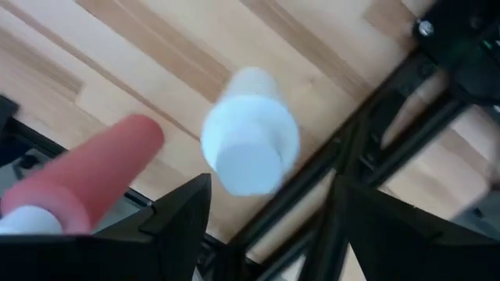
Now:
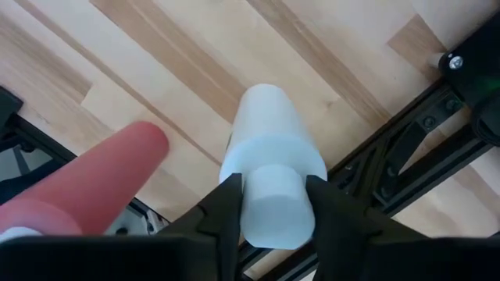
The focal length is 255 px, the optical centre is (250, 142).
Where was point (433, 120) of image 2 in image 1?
[411, 85]
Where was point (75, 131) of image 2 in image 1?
[71, 130]
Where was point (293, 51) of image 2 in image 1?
[273, 33]
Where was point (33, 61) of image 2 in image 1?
[26, 64]
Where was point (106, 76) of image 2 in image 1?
[97, 73]
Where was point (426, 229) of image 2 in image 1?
[419, 196]
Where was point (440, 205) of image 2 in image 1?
[429, 171]
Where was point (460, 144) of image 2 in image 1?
[440, 107]
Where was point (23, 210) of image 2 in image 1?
[28, 190]
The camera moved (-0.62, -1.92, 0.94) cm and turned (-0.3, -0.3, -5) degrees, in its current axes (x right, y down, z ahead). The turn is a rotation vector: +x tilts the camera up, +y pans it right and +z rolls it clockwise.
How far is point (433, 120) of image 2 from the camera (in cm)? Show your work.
In image 1: (411, 85)
Lens distortion: small
With the camera's turn undone = (411, 85) rotated by (0.3, 0.3, 5) degrees = (417, 98)
Disparity in y = 98 - 120 = -22 px
Pixels from centre = 98 - 142 = -44 px
Depth = (focal length × move down - pixels from centre × move ahead) / disparity = (255 × (-1.92) - (-44) × 0.94) / (-22) = (-489.6 - (-41.36)) / (-22) = -448.24 / (-22) = 20.4 cm
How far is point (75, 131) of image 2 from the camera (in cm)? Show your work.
In image 1: (71, 130)
Lens distortion: small
With the camera's turn undone = (71, 130) rotated by (0.3, 0.3, 5) degrees = (75, 113)
Disparity in y = 113 - 131 = -18 px
Pixels from centre = 113 - 142 = -29 px
Depth = (focal length × move down - pixels from centre × move ahead) / disparity = (255 × (-1.92) - (-29) × 0.94) / (-18) = (-489.6 - (-27.26)) / (-18) = -462.34 / (-18) = 25.7 cm
